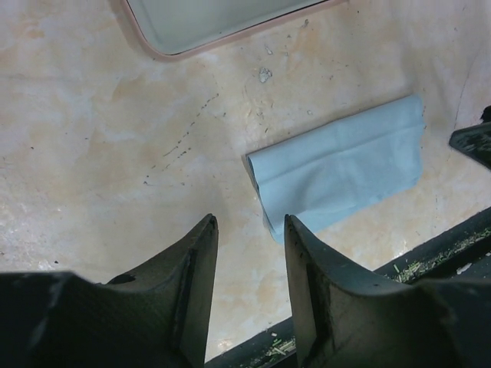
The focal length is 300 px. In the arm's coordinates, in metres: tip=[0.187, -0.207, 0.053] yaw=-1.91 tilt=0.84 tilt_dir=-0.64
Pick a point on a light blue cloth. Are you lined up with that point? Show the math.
Light blue cloth: pixel (317, 176)
Where the gripper would land if lowered vertically: (231, 210)
Offset right in the picture ≈ 0.060 m
Offset up in the picture ≈ 0.020 m
Picture right, in the arm's axes = (cos(yaw), sin(yaw)) = (cos(-1.91), sin(-1.91)) = (-0.333, -0.943)
Picture up, in the arm's axes = (-sin(yaw), cos(yaw)) = (0.943, -0.333)
Move = offset right × picture right + offset up × picture up = 0.060 × (-0.333, -0.943) + 0.020 × (0.943, -0.333) = (-0.001, -0.063) m
Target = tip + move = (0.187, -0.207) + (-0.001, -0.063) = (0.186, -0.270) m
Length of the move = √((-0.001)² + (-0.063)²) = 0.063 m
Lined up (within 0.02 m)? 0.063 ≥ 0.02, so no
